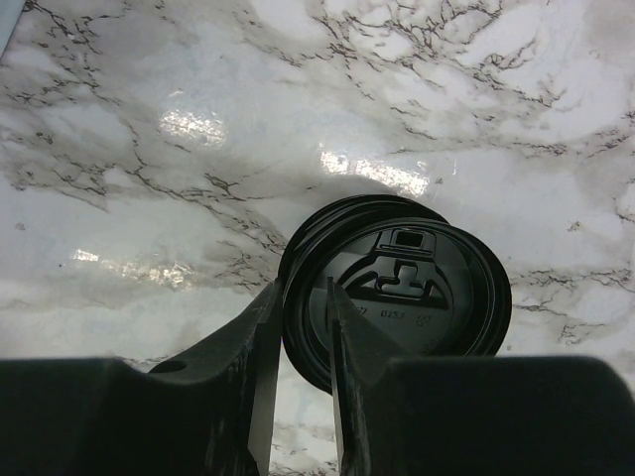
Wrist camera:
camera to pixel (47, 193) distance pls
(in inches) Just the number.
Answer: 8.0
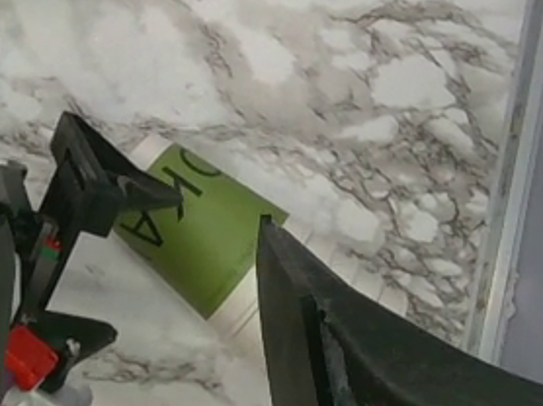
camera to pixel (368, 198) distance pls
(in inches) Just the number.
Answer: 21.0
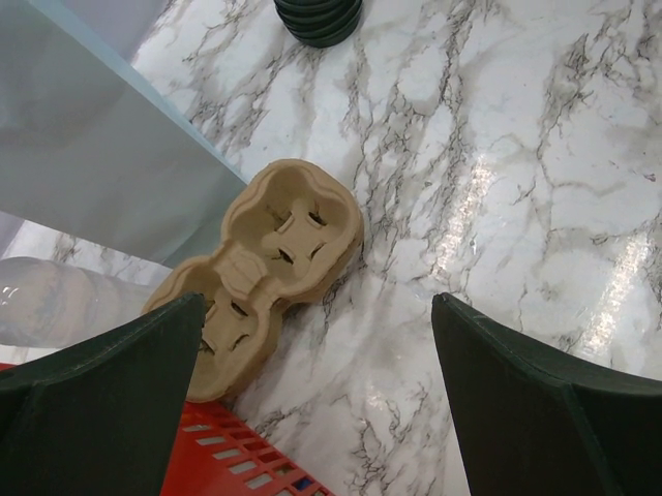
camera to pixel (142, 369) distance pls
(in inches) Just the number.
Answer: 4.0
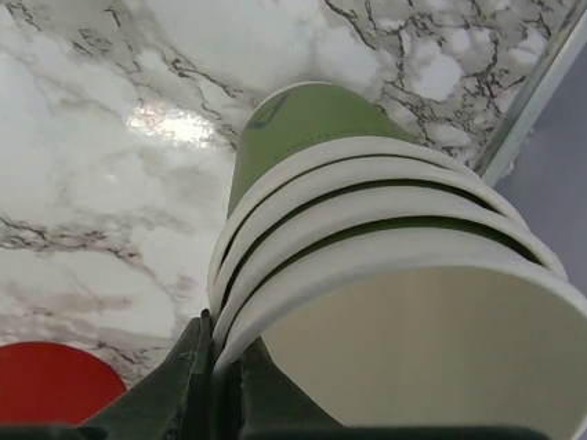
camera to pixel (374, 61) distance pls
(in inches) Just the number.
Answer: 10.0
